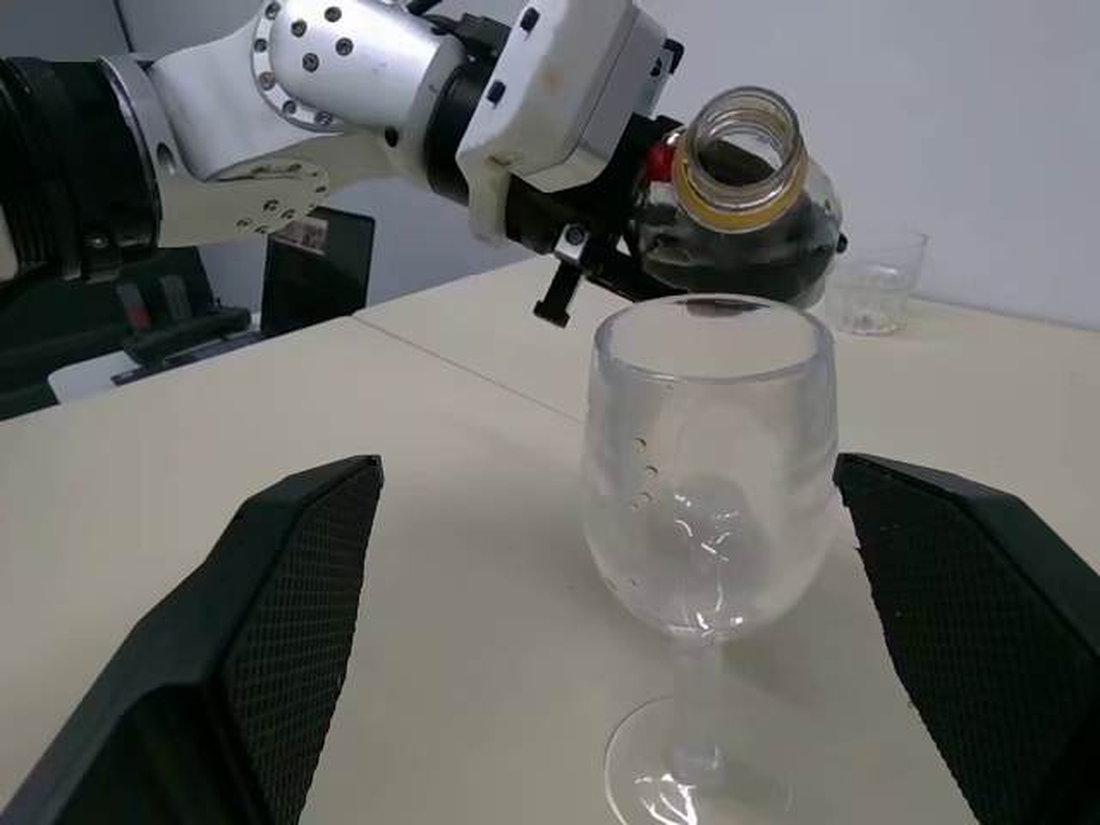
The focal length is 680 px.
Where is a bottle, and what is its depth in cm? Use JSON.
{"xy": [734, 205], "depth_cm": 17.3}
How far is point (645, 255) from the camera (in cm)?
20.9
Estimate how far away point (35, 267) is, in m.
0.223
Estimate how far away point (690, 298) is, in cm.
19.2
